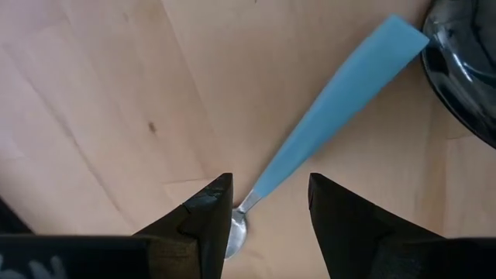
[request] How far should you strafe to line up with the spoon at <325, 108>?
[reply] 2 cm to the right
